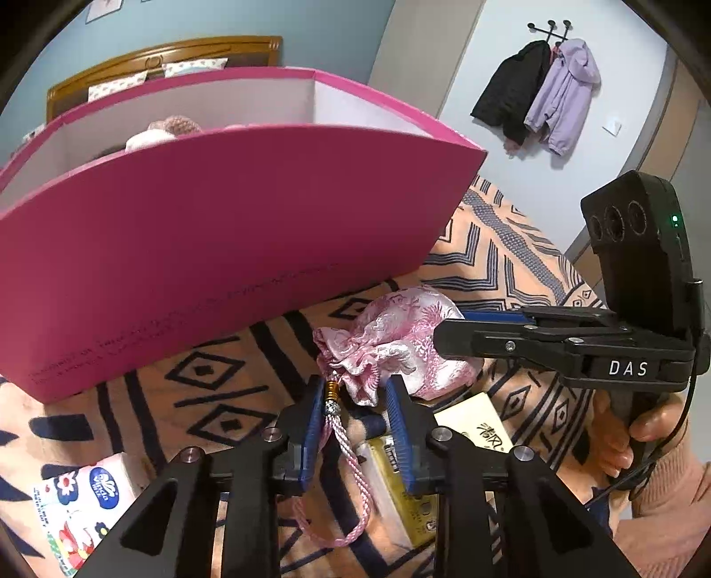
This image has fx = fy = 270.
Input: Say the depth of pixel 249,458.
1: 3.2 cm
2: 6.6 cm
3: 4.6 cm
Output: 2
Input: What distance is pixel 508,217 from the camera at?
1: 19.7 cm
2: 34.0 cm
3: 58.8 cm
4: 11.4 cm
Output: 2
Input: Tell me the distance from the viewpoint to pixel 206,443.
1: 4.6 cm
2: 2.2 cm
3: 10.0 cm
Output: 3
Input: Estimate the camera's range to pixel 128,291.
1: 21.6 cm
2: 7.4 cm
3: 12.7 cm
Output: 2
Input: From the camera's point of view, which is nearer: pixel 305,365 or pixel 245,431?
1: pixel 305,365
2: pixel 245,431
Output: 2
